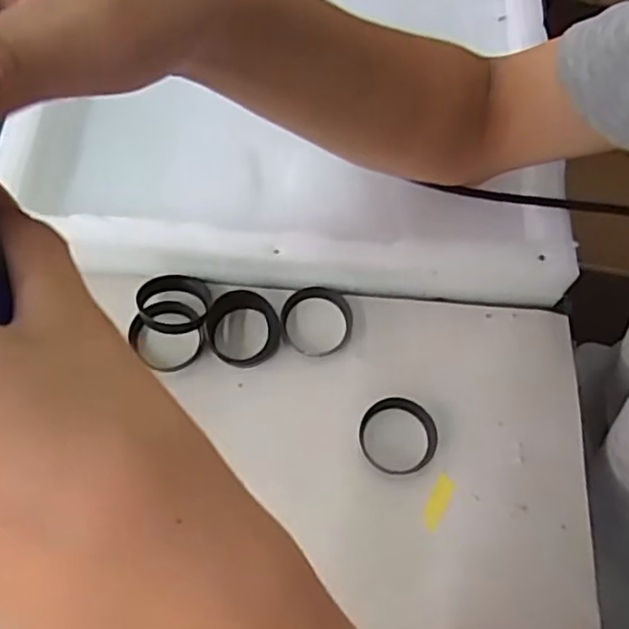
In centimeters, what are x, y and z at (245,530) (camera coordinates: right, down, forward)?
(-1.5, 4.7, 14.2)

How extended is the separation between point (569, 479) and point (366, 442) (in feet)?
0.39

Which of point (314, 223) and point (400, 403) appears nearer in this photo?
point (400, 403)

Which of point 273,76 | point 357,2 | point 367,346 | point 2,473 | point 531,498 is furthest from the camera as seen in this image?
point 357,2

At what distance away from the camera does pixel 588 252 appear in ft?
2.13

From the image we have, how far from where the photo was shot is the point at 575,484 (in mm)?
375

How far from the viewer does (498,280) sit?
0.40 meters

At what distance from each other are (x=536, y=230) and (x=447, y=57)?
0.384 ft

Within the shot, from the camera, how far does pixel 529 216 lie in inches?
15.97

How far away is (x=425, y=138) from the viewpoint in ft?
1.14

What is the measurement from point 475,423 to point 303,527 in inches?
4.64

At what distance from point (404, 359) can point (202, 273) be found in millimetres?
135

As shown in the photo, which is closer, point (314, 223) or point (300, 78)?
point (300, 78)

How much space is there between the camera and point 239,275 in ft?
1.32

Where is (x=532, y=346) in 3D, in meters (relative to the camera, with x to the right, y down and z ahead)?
(0.136, 0.020, 0.409)

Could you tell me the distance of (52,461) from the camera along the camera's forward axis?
12.9 centimetres

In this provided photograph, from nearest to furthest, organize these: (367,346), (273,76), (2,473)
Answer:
(2,473) → (273,76) → (367,346)

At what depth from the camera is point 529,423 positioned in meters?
0.39

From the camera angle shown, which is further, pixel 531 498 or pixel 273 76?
pixel 531 498

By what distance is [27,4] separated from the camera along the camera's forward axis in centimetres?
15.8

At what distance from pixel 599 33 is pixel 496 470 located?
235 mm

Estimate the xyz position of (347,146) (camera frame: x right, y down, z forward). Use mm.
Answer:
(17, -84, 330)
